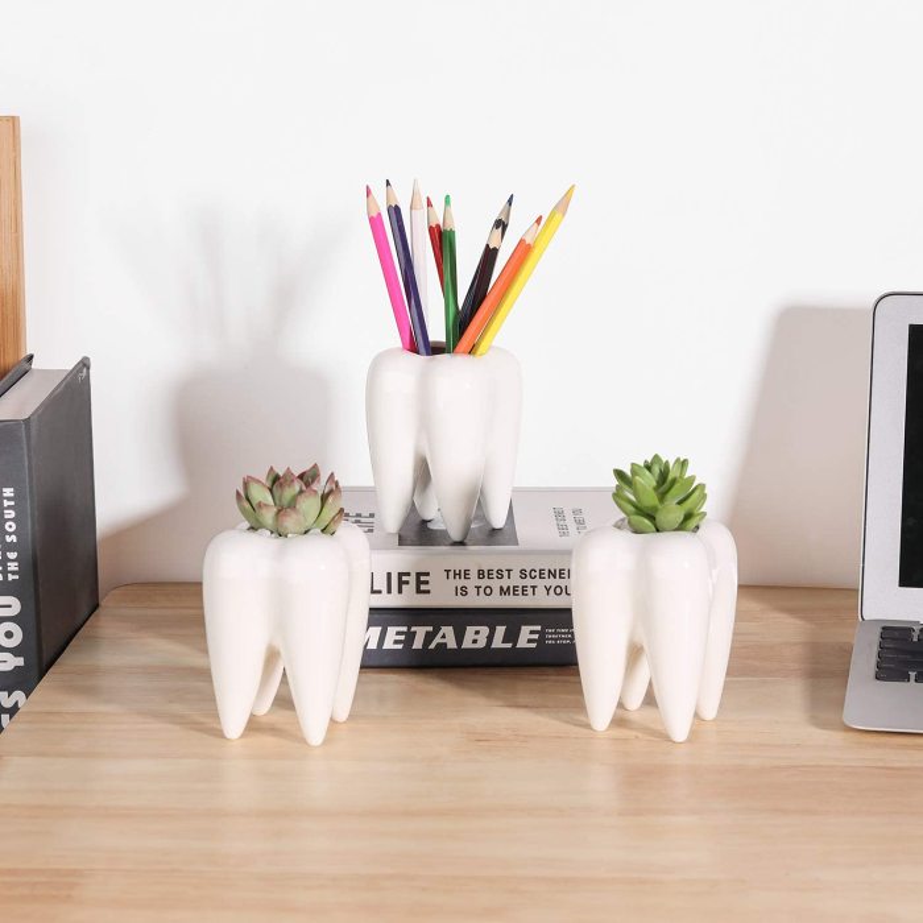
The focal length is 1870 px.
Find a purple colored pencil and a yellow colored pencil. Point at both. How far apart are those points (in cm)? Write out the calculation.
Purple colored pencil: pixel (408, 272), depth ≈ 101.1 cm
Yellow colored pencil: pixel (522, 274), depth ≈ 99.6 cm
Gap in the image plane ≈ 6.1 cm
Depth gap = 101.1 - 99.6 = 1.5 cm
Straight-line distance = sqrt(gap in the image plane^2 + depth gap^2) = sqrt(6.1^2 + 1.5^2) = 6.3 cm
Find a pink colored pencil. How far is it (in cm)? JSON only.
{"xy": [389, 272], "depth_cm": 101.0}
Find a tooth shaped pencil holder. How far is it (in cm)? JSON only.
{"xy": [445, 434], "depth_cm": 99.2}
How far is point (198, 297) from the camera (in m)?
1.140
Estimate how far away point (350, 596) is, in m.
0.932
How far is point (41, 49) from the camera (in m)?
1.112
